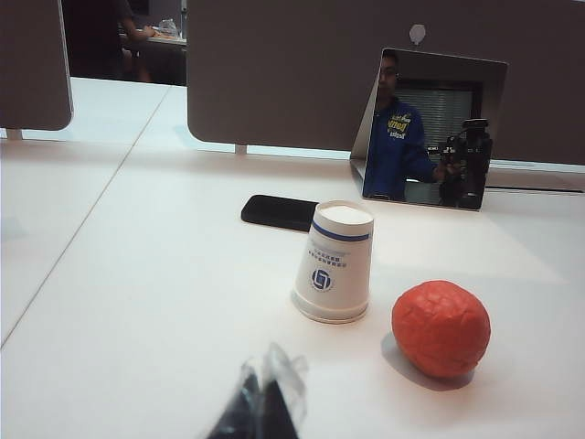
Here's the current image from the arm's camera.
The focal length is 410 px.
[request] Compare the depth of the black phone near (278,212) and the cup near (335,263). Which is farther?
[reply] the black phone
